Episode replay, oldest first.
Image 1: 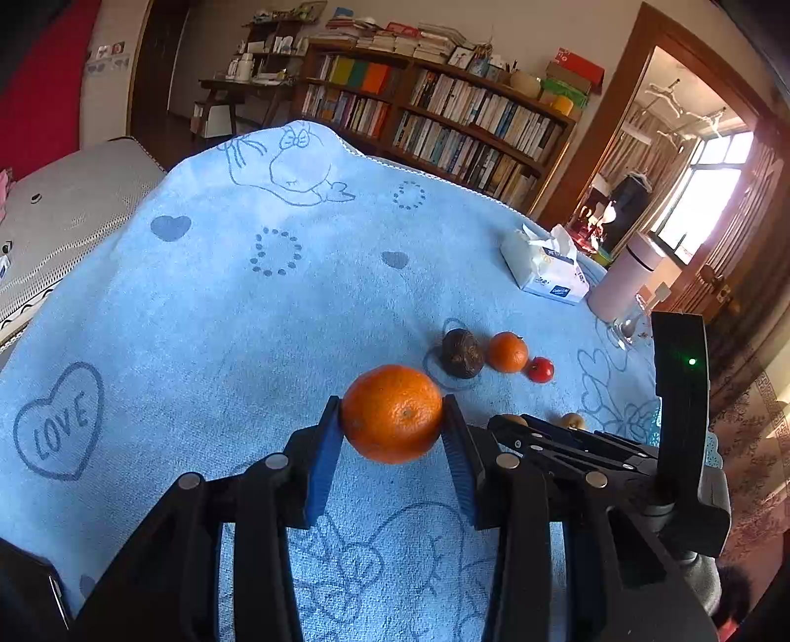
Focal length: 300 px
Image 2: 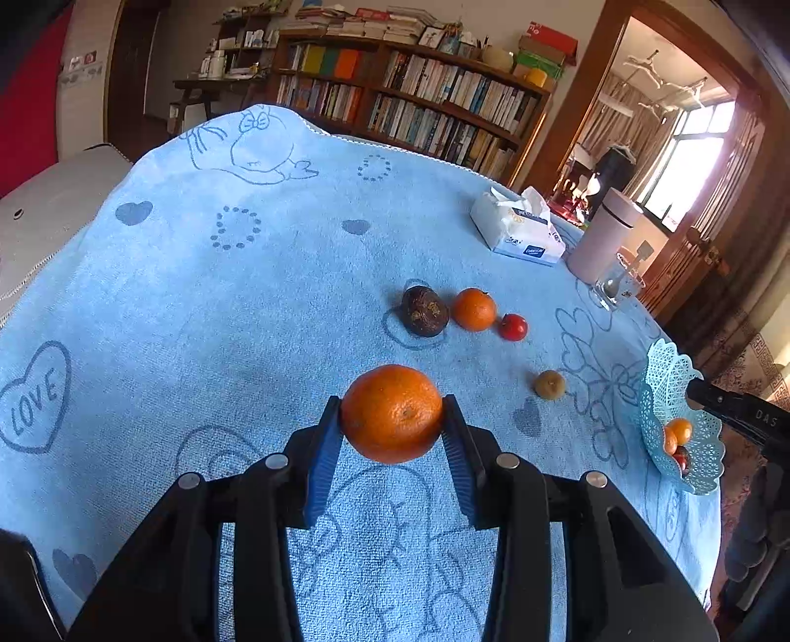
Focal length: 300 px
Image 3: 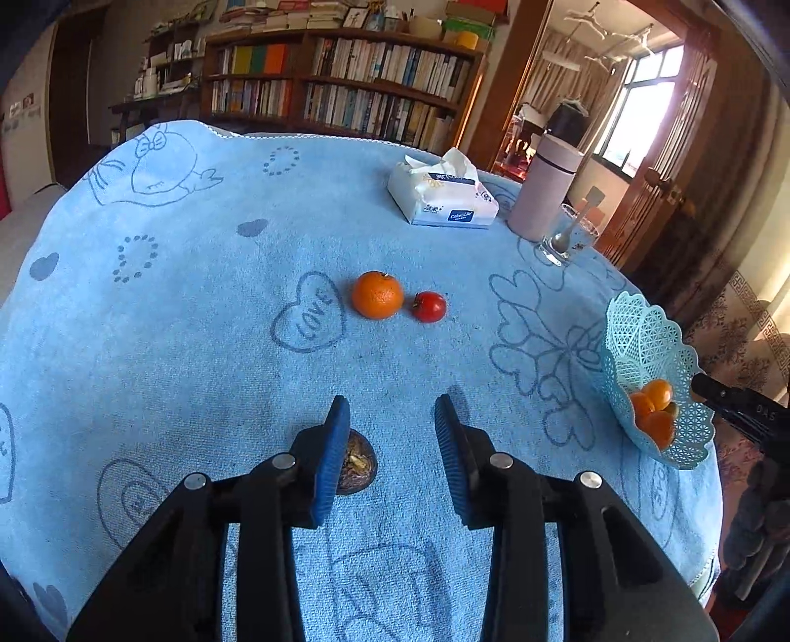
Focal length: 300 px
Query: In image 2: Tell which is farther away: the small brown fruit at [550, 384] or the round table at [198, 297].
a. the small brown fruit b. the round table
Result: a
